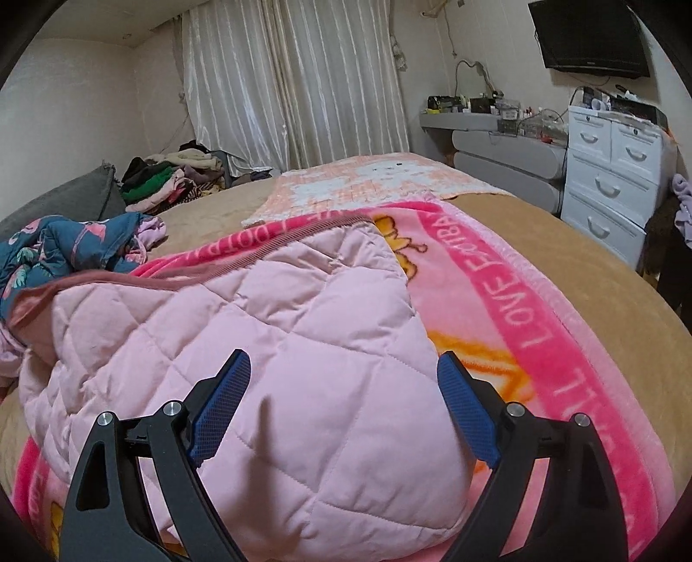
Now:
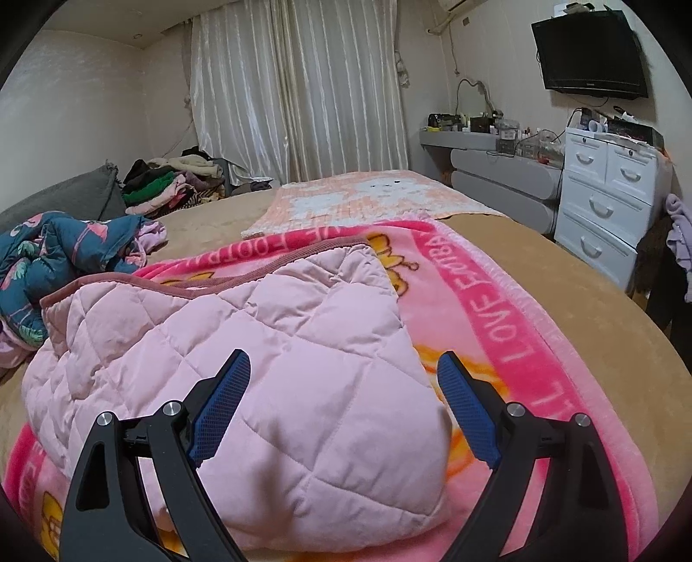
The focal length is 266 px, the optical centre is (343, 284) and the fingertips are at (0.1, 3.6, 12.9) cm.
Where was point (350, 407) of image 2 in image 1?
[358, 418]
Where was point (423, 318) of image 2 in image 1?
[435, 302]
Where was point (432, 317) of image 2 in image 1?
[445, 301]
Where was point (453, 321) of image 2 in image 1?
[466, 305]
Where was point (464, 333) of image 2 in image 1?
[479, 317]
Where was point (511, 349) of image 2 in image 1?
[529, 334]
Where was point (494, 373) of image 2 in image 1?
[512, 360]
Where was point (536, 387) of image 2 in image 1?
[556, 374]
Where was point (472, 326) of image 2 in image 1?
[487, 309]
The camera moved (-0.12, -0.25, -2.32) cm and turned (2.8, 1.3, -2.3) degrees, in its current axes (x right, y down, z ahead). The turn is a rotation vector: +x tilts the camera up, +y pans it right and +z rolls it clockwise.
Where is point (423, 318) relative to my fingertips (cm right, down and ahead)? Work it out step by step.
Same point in image 1: (435, 302)
Lens distortion: small
With the camera's turn undone = (435, 302) rotated by (-2.8, -1.3, 2.3) degrees = (428, 318)
Parallax in x = 428 − 423 = 5 px, too small to triangulate
Depth by eye ≈ 34.5 cm
Right of the camera ≈ 10.8 cm
Down from the camera ≈ 4.6 cm
From the fingertips = (right, down, depth) − fingertips = (10.8, 4.6, 34.5) − (0.1, 3.6, 12.9) = (10.7, 1.0, 21.6) cm
Between the fingers? no
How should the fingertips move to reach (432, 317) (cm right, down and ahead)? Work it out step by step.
Same point in image 1: (445, 301)
Lens distortion: small
With the camera's turn undone = (445, 301) rotated by (-2.8, -1.3, 2.3) degrees = (438, 318)
Parallax in x = 438 − 432 = 6 px, too small to triangulate
Depth by eye ≈ 34.2 cm
Right of the camera ≈ 12.0 cm
Down from the camera ≈ 4.5 cm
From the fingertips = (right, down, depth) − fingertips = (12.0, 4.5, 34.2) − (0.1, 3.6, 12.9) = (11.9, 0.9, 21.3) cm
Between the fingers? no
